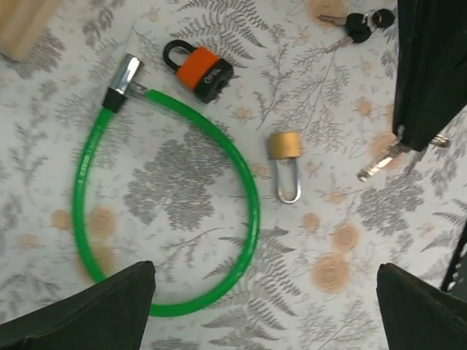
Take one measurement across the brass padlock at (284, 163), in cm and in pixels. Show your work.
Real span ≈ 7.2 cm
Edges: (284, 132), (284, 202)
Span in the image = 202 - 132 = 70 px
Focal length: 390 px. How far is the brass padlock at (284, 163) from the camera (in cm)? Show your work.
Depth = focal length · real span / span in the image = 390 · 7.2 / 70 = 40.1 cm
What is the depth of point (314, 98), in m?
0.417
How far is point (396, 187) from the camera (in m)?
0.416
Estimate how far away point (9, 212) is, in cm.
38.0
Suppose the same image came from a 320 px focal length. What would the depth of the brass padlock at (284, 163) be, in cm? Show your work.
Depth = focal length · real span / span in the image = 320 · 7.2 / 70 = 32.9 cm
